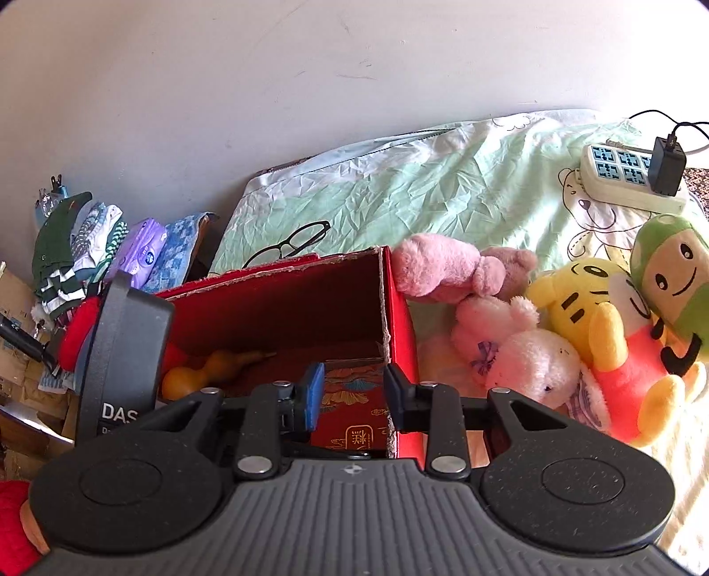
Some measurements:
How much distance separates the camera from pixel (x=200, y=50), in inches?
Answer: 16.5in
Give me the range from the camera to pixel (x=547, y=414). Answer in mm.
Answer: 71mm
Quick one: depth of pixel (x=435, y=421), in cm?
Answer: 7.4cm
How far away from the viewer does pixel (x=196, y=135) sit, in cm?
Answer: 57.2cm
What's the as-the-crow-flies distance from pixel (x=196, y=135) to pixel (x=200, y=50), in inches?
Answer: 7.6in
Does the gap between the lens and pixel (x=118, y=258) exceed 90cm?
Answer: no
